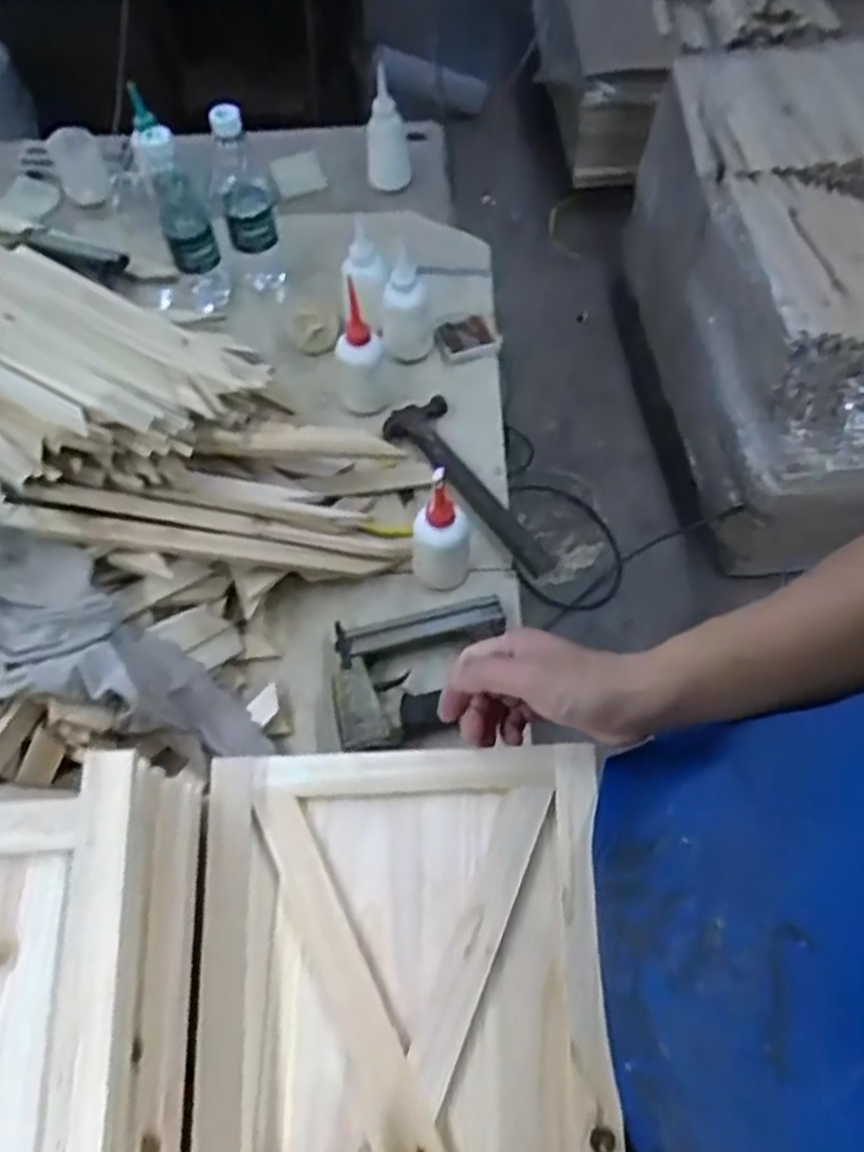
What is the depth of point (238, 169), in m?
0.906
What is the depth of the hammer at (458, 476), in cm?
87.9
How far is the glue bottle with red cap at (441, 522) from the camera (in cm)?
77.2
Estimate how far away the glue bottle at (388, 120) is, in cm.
117.8
